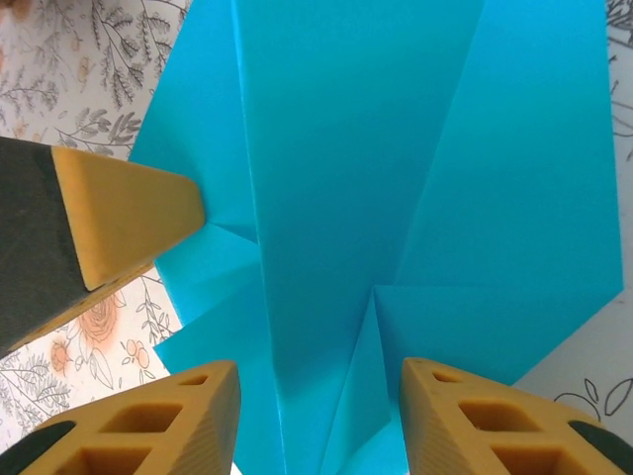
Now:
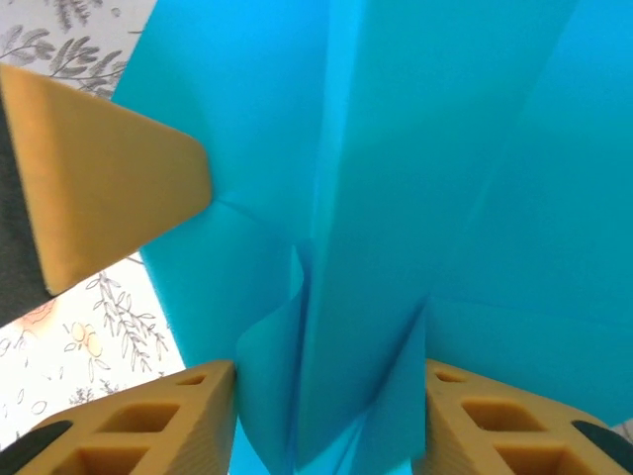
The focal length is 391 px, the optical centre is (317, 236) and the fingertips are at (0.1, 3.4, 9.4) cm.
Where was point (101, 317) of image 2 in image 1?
[147, 334]
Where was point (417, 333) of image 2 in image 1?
[369, 321]
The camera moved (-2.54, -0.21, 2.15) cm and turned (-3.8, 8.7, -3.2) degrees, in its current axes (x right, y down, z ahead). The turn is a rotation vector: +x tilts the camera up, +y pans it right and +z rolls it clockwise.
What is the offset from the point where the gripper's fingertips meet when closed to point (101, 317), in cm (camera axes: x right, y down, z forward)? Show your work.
Match in image 1: (147, 334)
Lens distortion: small
Corrected for the turn = (147, 334) rotated by (3.8, -8.7, 3.2) degrees = (69, 302)
Parallax in x = 69 - 101 = -32 px
Pixels from centre = 69 - 317 = -248 px
Depth = (focal length * move right - pixels from centre * move ahead) / parallax = (391 * (-2.54) - (-248) * 2.15) / (-32) = (-993.14 - (-533.2)) / (-32) = -459.94 / (-32) = 14.4 cm
Right of the camera = (x - centre x) * depth / focal length = (101 - 317) * 14.4 / 391 = -8.0 cm
Down from the camera = (y - centre y) * depth / focal length = (317 - 236) * 14.4 / 391 = 3.0 cm
Offset = (right, down, depth) - fingertips = (-8.0, 3.0, 14.4) - (0.1, 3.4, 9.4) = (-8.1, -0.4, 5.0) cm
Between the fingers? no
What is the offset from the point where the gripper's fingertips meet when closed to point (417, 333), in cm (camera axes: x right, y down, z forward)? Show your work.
Match in image 1: (369, 321)
Lens distortion: small
Corrected for the turn = (369, 321) rotated by (3.8, -8.7, 3.2) degrees = (305, 295)
Parallax in x = 305 - 417 = -112 px
Pixels from centre = 305 - 317 = -12 px
Depth = (focal length * move right - pixels from centre * move ahead) / parallax = (391 * (-2.54) - (-12) * 2.15) / (-112) = (-993.14 - (-25.8)) / (-112) = -967.34 / (-112) = 8.6 cm
Right of the camera = (x - centre x) * depth / focal length = (417 - 317) * 8.6 / 391 = 2.2 cm
Down from the camera = (y - centre y) * depth / focal length = (333 - 236) * 8.6 / 391 = 2.1 cm
Offset = (right, down, depth) - fingertips = (2.2, 2.1, 8.6) - (0.1, 3.4, 9.4) = (2.1, -1.3, -0.8) cm
Between the fingers? maybe
